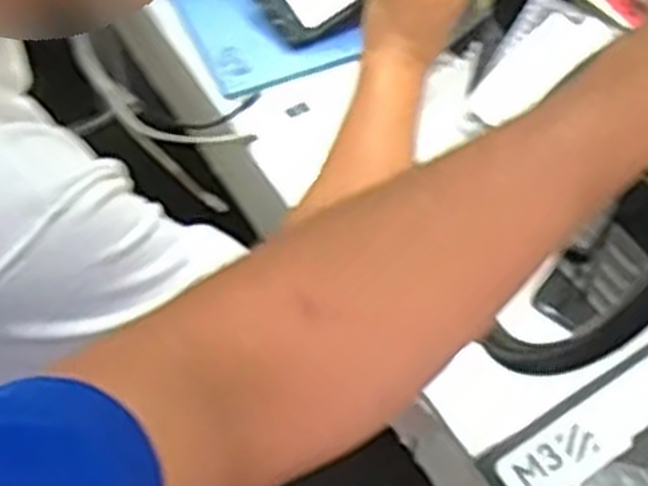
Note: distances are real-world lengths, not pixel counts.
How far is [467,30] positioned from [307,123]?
0.175 m

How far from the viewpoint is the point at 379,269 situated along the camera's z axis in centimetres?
39.1

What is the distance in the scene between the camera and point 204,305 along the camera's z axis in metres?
0.388

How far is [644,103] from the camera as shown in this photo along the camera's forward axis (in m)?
0.415

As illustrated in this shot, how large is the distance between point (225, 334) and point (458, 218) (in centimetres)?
10.0

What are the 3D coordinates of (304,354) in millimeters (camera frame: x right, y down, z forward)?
(-6, 41, 386)

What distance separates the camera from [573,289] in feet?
3.928

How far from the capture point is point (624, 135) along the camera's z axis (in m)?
0.416

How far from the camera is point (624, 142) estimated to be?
417 millimetres

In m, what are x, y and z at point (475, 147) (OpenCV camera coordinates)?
(0.064, -0.040, 0.417)

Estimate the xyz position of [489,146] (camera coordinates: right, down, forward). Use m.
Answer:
(0.070, -0.040, 0.419)

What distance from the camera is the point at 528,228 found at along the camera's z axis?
0.412m

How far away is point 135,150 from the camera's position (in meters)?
1.137

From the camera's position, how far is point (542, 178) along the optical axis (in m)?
0.410
